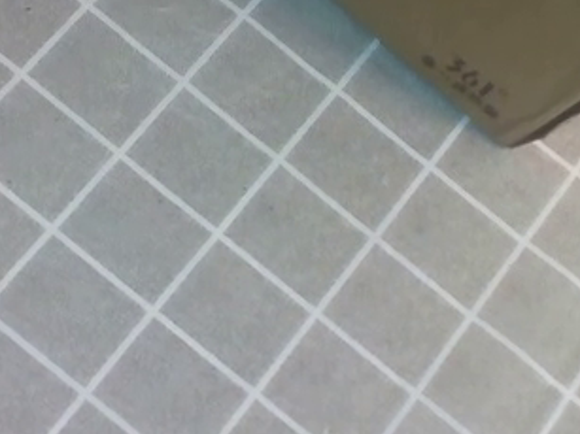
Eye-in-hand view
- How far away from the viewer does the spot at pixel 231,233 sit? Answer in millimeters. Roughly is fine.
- Estimated at 433 millimetres.
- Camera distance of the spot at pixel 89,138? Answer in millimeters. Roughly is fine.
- It's about 430 millimetres away.
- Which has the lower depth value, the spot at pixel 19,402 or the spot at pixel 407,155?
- The spot at pixel 19,402 is nearer the lens.
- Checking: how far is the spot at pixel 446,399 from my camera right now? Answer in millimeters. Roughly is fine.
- Depth: 437 millimetres.
